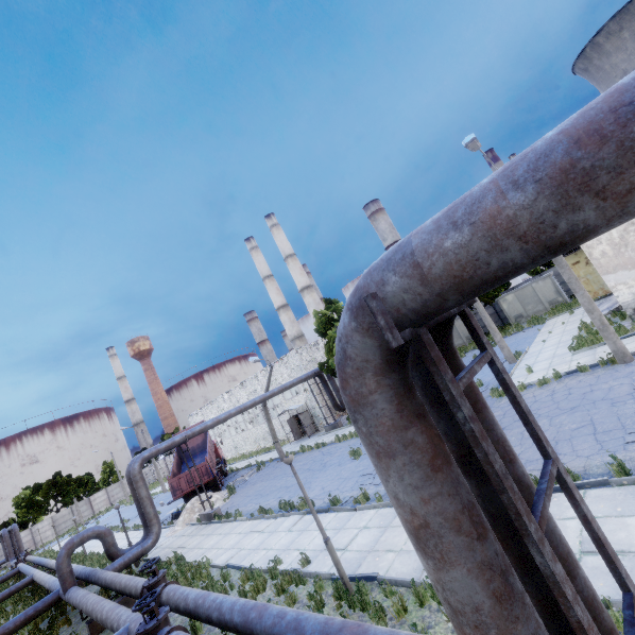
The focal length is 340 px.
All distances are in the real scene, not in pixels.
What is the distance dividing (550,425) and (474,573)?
11305 mm

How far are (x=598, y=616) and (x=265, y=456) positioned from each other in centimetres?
3397

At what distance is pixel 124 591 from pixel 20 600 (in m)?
20.6

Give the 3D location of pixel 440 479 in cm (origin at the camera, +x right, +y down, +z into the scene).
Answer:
(86, 114, 244)

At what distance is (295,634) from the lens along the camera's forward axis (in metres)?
5.79

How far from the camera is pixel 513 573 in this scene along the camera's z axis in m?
2.45

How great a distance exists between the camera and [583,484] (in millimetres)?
7721

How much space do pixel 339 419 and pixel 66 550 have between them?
798 inches

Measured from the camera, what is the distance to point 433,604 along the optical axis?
666 centimetres

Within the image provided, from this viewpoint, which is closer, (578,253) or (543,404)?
(543,404)

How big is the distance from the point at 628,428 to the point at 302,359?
83.6 feet

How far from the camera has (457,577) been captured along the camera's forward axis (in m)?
2.35

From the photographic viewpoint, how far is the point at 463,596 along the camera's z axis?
2.34 metres

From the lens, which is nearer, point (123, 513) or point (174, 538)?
point (174, 538)

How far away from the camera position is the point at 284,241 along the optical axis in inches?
2263

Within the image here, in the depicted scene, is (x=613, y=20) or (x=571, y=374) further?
(x=613, y=20)

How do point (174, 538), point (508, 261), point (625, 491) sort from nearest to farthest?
point (508, 261) < point (625, 491) < point (174, 538)

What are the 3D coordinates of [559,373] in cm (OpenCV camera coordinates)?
(1052, 242, 1511)

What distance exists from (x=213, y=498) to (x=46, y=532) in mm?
57573

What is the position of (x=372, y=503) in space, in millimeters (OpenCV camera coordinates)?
(1844, 6333, 11777)

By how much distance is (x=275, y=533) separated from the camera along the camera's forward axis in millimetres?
13782

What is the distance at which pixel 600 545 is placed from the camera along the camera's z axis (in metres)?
2.86

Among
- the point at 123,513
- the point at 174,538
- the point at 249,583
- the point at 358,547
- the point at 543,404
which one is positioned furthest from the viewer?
the point at 123,513
